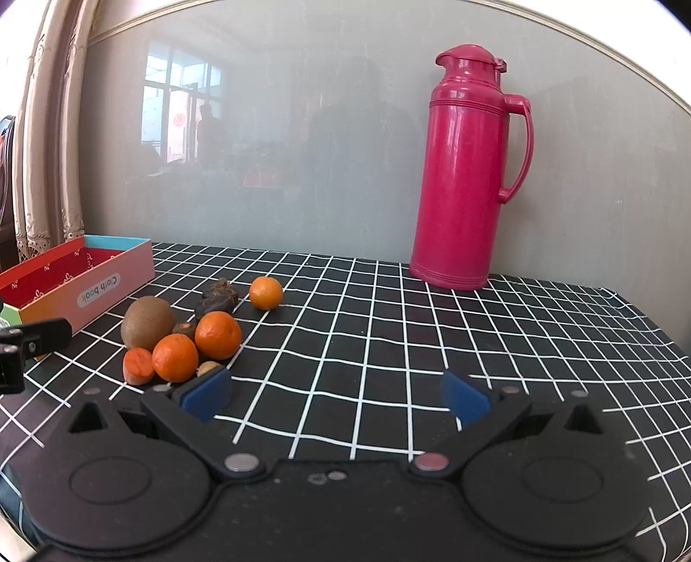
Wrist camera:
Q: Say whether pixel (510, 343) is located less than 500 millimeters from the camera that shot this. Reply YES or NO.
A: YES.
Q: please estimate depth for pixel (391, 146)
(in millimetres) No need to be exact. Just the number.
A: 517
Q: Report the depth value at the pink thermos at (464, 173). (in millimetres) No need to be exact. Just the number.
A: 417
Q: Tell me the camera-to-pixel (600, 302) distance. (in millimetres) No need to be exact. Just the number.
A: 469
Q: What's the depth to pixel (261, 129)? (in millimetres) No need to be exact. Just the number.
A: 530
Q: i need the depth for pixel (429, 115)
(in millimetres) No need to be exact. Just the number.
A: 443
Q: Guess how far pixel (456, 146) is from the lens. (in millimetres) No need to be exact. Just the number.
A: 409
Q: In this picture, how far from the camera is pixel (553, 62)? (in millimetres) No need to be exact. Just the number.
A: 395
